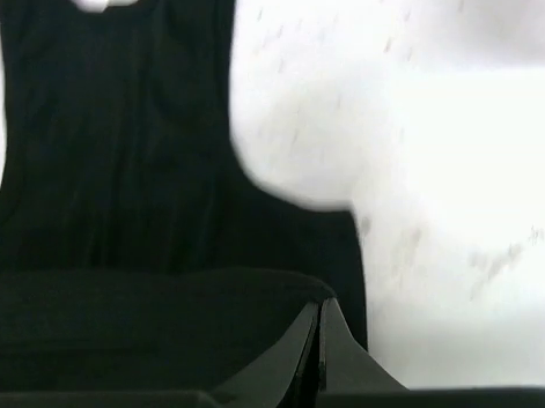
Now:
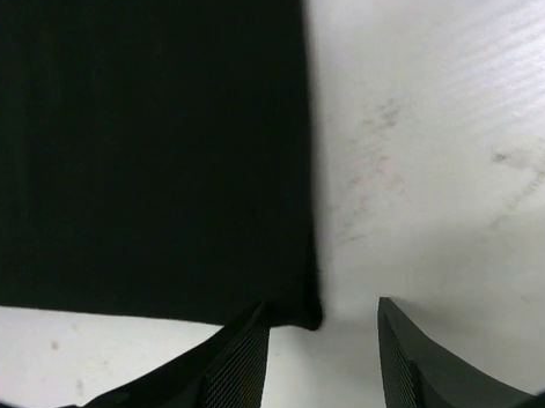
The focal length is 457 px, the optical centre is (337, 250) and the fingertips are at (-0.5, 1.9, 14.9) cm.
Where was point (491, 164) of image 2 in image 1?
[468, 268]
